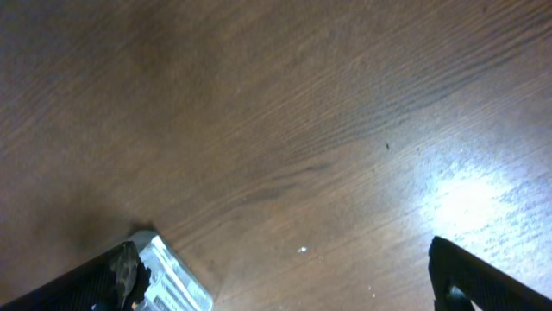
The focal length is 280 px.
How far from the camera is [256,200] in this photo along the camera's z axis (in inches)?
10.33

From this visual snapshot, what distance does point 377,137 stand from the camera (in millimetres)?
239

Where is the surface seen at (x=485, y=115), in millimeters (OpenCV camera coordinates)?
(173, -32, 227)

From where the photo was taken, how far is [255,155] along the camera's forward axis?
251 millimetres

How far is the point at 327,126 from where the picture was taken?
0.787 ft

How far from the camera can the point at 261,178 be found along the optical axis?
25.6 centimetres

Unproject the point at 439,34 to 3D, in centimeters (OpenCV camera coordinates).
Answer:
(12.8, -9.3, 21.5)

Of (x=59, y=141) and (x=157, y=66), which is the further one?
(x=59, y=141)

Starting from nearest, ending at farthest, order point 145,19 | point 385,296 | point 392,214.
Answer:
point 145,19
point 392,214
point 385,296

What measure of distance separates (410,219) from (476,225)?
60 millimetres

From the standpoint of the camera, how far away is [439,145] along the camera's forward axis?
236 mm

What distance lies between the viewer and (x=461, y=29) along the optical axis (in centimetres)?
21.3

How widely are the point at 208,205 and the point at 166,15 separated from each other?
16.9 centimetres

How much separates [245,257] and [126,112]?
177mm

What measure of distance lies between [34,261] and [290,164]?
30.1cm

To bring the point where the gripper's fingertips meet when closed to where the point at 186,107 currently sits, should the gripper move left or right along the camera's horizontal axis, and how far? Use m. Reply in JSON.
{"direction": "left", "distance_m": 0.076}

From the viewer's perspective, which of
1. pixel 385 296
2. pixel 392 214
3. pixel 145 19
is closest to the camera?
pixel 145 19

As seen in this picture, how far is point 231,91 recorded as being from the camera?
0.238m

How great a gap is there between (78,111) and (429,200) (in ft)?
1.083

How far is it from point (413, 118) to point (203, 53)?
0.183 metres

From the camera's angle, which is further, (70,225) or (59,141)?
(70,225)

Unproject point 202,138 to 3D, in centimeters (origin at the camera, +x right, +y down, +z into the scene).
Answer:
(-6.4, -1.4, 25.1)

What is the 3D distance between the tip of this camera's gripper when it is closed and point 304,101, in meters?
0.164

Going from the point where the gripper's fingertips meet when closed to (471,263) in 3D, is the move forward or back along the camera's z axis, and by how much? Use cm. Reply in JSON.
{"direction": "back", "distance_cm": 2.1}

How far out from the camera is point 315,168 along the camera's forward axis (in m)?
0.250

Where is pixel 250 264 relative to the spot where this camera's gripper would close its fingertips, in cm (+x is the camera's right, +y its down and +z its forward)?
(-2.3, 7.6, 18.6)

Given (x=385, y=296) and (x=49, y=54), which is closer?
(x=49, y=54)
